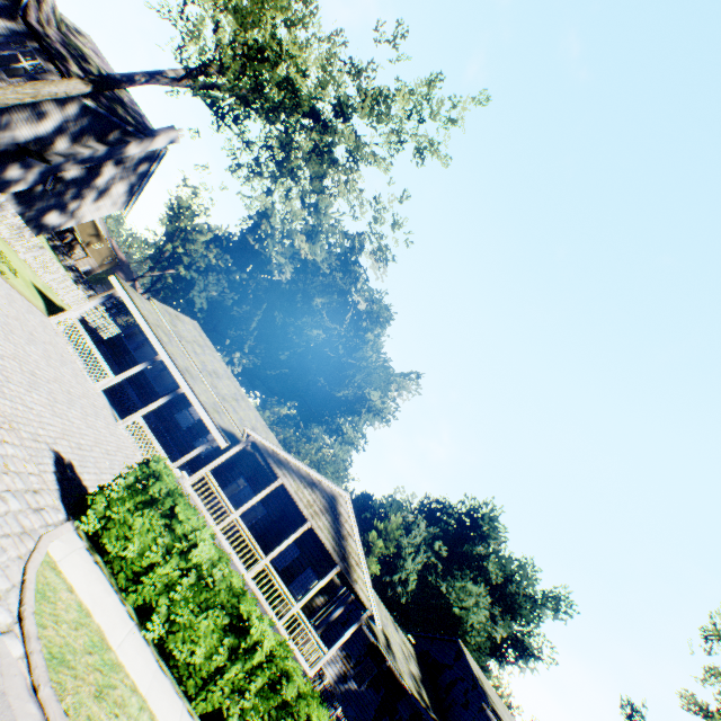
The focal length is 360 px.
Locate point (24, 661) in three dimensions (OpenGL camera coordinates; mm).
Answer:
(-3760, -3370, -4031)

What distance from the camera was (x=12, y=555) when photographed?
15.9 ft

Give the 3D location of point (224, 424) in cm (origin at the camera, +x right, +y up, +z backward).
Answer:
(-732, -343, -1944)

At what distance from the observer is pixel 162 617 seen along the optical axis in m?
6.90

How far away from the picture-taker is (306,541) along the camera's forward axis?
21875mm

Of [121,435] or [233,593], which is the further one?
[121,435]

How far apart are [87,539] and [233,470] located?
46.4 ft

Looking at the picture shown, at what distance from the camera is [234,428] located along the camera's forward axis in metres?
21.6

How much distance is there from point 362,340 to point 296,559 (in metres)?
34.2

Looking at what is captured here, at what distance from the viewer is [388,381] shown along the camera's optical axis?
167 feet

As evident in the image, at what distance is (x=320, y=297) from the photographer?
49469mm

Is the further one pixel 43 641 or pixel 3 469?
pixel 3 469

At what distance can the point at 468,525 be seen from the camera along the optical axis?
53750mm

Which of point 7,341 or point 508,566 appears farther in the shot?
point 508,566

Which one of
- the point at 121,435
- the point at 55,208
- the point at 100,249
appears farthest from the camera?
the point at 100,249

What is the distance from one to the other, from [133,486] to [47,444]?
8.99 feet

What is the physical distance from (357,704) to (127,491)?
24.4 metres

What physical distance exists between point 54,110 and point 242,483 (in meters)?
27.8

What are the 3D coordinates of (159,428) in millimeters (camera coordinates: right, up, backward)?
(-11487, -3894, -20594)

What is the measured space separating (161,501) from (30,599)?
110 inches

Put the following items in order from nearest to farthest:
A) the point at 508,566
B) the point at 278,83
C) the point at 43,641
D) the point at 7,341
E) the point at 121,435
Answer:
the point at 43,641 → the point at 7,341 → the point at 278,83 → the point at 121,435 → the point at 508,566

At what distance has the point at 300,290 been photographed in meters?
51.7

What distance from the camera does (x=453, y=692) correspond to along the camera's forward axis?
26.7m
